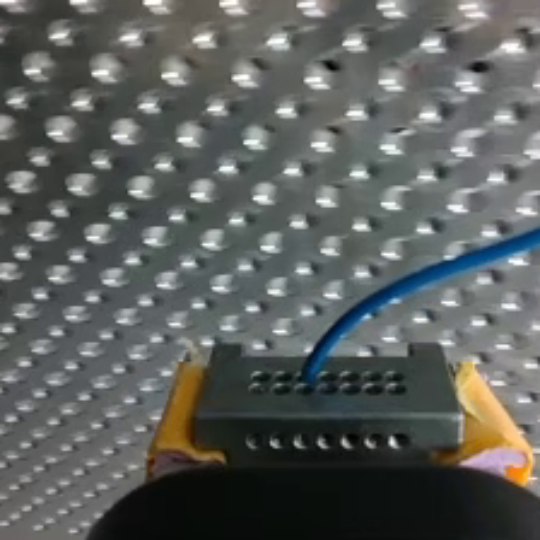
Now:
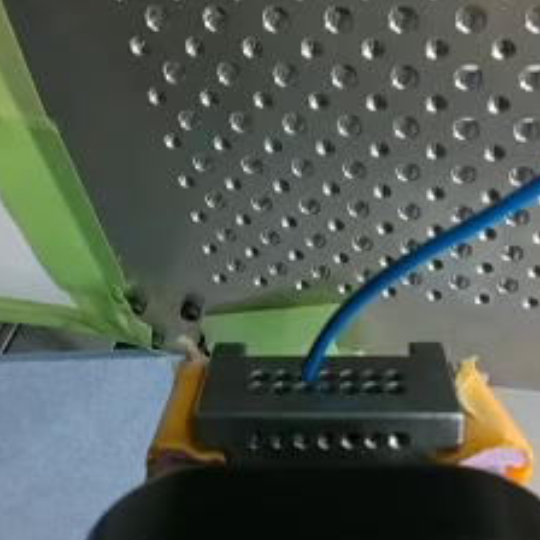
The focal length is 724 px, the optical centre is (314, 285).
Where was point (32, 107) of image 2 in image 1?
out of view
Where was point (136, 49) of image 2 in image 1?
out of view
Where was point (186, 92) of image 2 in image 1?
out of view
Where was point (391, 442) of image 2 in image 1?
moved
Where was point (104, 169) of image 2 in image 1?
out of view
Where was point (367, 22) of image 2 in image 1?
out of view
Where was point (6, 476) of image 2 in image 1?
out of view
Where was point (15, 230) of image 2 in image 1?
out of view
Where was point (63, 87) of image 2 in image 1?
out of view
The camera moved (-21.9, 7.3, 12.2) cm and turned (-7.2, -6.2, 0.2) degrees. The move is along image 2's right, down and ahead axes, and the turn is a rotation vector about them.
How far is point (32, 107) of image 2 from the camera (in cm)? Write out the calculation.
In image 1: out of view, so can't triangulate
Depth by eye ≈ 28.3 cm
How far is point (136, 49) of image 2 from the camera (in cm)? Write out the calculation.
In image 1: out of view, so can't triangulate
Depth by eye ≈ 25.4 cm
